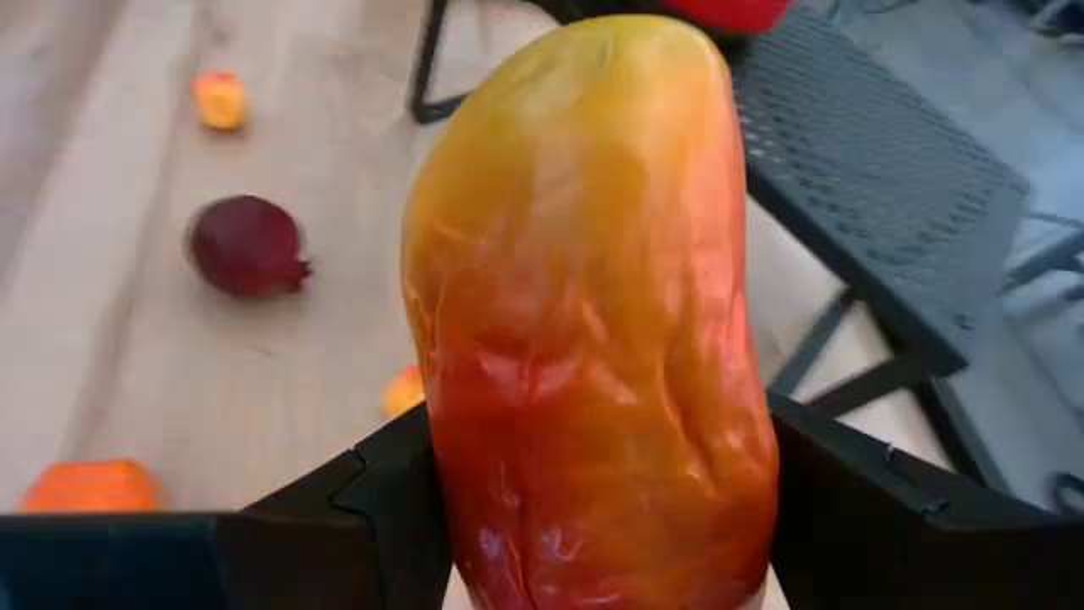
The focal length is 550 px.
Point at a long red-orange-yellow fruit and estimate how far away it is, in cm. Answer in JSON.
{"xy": [585, 322], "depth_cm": 6.6}
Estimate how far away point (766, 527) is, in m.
0.074
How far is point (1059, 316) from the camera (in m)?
2.339
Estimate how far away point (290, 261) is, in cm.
25.5
